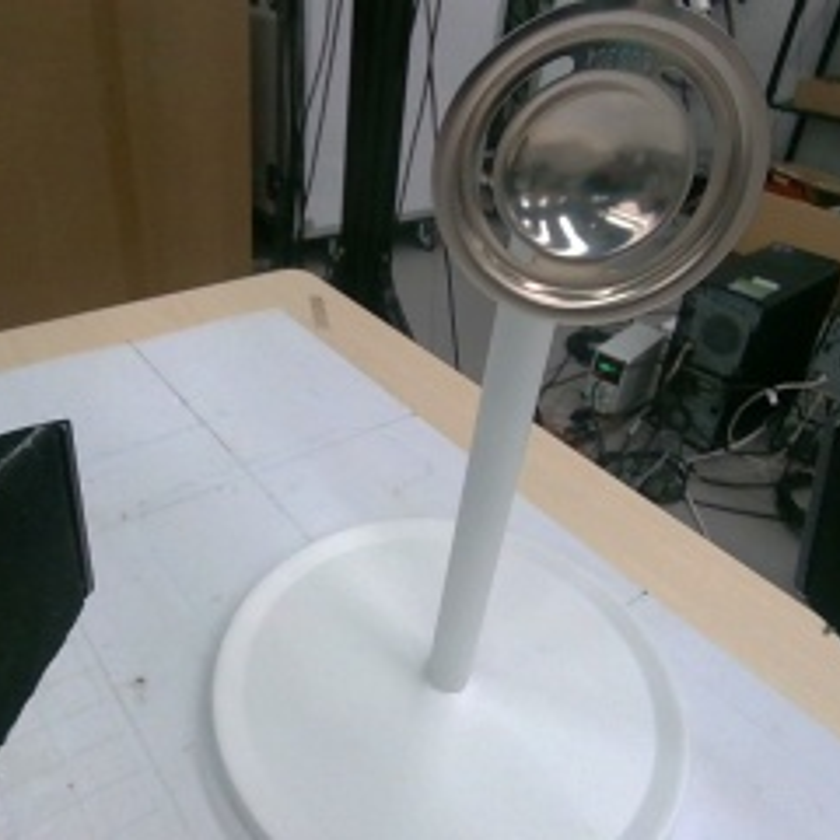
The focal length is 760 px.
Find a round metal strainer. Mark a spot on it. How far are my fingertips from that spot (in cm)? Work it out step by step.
Where the fingertips would meet: pixel (419, 477), depth ≈ 11.2 cm
Round metal strainer: pixel (603, 113), depth ≈ 17.3 cm
Forward = object depth - fingertip depth = 17.3 - 11.2 = 6.1 cm
Right of the fingertips ≈ 4.7 cm
Down from the fingertips ≈ -7.9 cm
Straight-line distance = √(forward² + right² + down²) = √(6.1² + 4.7² + (-7.9)²) = 11.0 cm
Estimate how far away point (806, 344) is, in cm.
163.0
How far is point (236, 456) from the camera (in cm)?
47.7
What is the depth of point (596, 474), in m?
0.511
